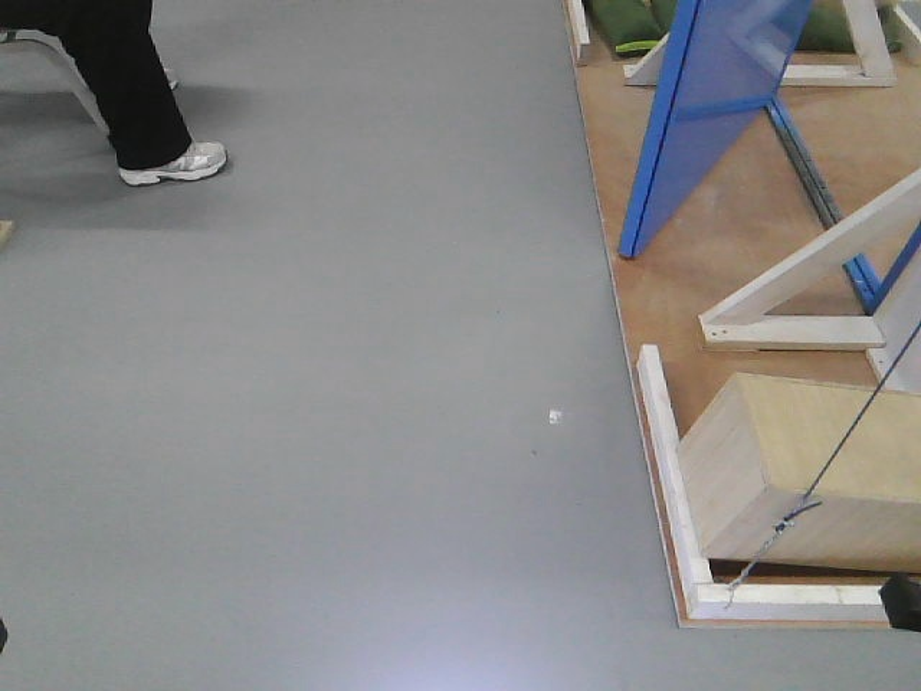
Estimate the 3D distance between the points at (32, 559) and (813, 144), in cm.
227.5
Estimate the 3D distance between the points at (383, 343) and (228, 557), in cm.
58.2
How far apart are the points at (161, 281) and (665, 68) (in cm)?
129.4
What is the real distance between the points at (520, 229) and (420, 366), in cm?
54.2
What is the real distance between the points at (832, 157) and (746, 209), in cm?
39.2
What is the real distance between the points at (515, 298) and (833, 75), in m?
1.45
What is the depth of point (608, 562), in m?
1.34
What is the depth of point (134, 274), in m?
1.85
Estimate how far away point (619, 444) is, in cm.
149.7
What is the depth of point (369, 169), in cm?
207.9
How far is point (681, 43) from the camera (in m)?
1.40
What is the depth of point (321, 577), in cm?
132.5
